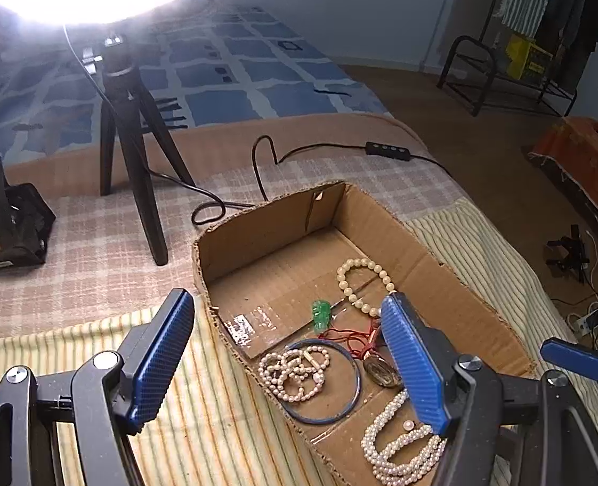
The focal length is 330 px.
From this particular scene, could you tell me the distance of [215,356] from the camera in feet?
0.795

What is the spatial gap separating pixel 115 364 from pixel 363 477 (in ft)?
0.687

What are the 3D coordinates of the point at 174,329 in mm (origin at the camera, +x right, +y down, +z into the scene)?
(-39, 28, 97)

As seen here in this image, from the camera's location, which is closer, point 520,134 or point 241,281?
point 241,281

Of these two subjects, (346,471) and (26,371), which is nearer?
(26,371)

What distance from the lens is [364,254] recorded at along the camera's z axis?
1.073ft

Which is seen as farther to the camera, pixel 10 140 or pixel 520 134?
pixel 520 134

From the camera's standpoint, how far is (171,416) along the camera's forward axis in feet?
0.674

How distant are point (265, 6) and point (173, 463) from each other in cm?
162.4

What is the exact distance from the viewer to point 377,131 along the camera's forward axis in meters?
0.512

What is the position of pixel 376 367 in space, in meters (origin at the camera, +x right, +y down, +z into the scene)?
(0.061, 0.098, 0.240)

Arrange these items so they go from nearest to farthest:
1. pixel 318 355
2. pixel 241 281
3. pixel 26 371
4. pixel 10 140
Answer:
pixel 26 371 < pixel 318 355 < pixel 241 281 < pixel 10 140

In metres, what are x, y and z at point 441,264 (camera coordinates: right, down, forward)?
(0.122, 0.020, 0.264)

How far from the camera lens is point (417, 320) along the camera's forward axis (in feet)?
0.325

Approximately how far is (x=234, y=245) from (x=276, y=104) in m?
0.366

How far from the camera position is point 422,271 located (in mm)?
280

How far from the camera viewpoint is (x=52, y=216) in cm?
28.5

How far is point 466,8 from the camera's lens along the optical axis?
1.489 metres

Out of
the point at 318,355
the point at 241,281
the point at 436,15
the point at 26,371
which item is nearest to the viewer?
the point at 26,371

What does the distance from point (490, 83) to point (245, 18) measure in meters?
1.248

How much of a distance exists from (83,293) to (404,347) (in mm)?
274

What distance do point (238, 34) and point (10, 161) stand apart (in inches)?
29.11

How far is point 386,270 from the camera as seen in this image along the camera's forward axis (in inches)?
12.28
